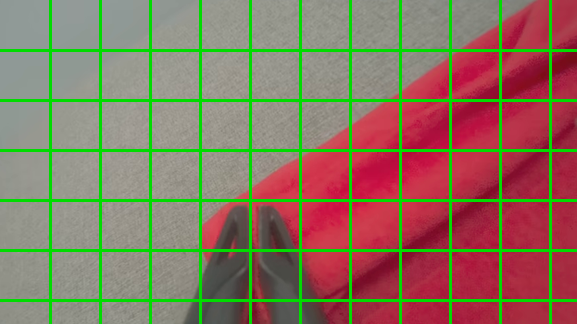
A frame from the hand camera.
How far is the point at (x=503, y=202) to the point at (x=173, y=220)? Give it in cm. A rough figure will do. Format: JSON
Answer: {"result_cm": 14}
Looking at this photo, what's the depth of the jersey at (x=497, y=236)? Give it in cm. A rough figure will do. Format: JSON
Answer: {"result_cm": 11}
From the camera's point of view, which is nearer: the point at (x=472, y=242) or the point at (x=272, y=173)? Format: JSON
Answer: {"result": "point at (x=472, y=242)"}
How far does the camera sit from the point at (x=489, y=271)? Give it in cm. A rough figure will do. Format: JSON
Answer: {"result_cm": 11}
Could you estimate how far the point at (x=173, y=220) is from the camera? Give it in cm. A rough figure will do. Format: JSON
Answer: {"result_cm": 16}
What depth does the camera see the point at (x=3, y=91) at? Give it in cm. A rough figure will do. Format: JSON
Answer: {"result_cm": 51}
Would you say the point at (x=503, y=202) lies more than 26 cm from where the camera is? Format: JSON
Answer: {"result": false}
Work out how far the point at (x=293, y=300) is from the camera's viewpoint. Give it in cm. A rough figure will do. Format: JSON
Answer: {"result_cm": 7}
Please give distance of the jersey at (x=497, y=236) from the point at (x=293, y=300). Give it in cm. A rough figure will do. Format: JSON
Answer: {"result_cm": 8}
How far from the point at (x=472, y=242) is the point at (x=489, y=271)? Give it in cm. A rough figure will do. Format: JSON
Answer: {"result_cm": 1}
